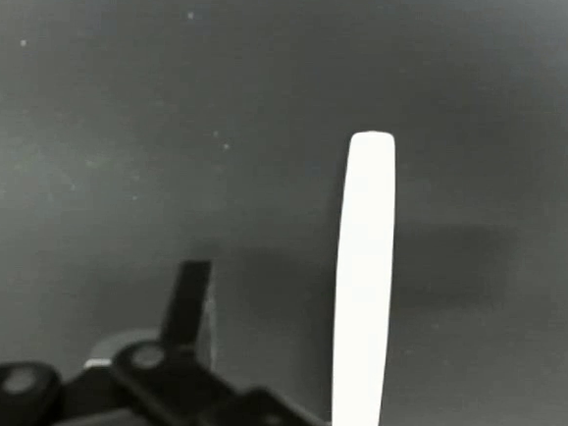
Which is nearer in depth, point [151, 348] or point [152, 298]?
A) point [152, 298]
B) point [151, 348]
B

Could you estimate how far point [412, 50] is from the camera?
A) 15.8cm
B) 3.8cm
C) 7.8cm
A

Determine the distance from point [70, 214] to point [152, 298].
2.9cm

